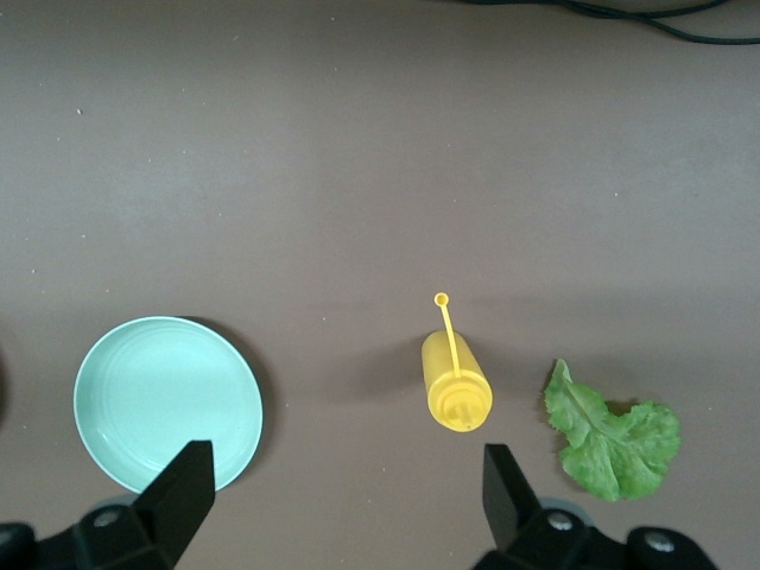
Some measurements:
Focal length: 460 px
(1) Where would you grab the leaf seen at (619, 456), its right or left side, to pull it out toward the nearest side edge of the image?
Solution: right
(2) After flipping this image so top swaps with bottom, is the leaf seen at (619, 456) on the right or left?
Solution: right
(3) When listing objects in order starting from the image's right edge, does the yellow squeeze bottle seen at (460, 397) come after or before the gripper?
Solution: before
